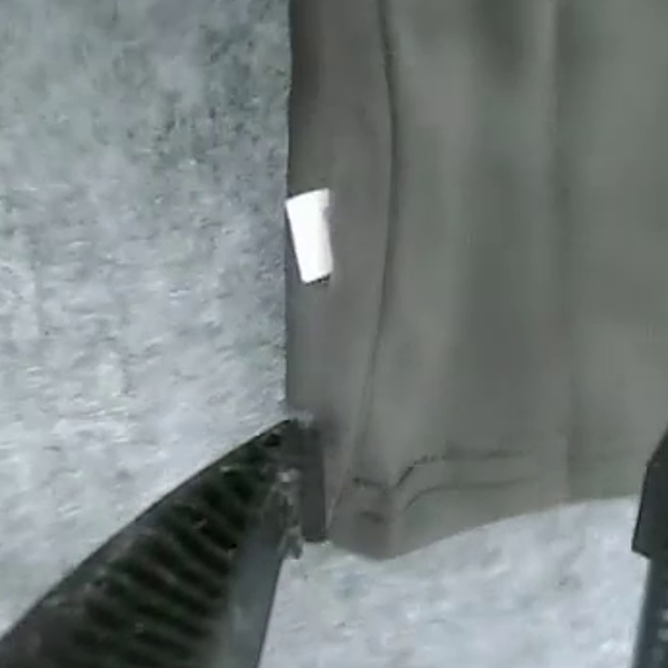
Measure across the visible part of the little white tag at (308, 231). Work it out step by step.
True size ~ 1.8 cm
Opposite edges: (307, 192), (310, 283)
Size in the image = sqrt((310 - 307)**2 + (283 - 192)**2) = 91 px
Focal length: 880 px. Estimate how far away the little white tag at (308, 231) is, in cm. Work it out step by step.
Depth = focal length * true size / size in the image = 880 * 1.8 / 91 = 17.4 cm
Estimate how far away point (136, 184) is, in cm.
15.3
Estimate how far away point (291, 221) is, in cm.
16.3
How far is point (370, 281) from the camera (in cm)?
16.7
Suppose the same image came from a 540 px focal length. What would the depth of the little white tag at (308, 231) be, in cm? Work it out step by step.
Depth = focal length * true size / size in the image = 540 * 1.8 / 91 = 10.7 cm
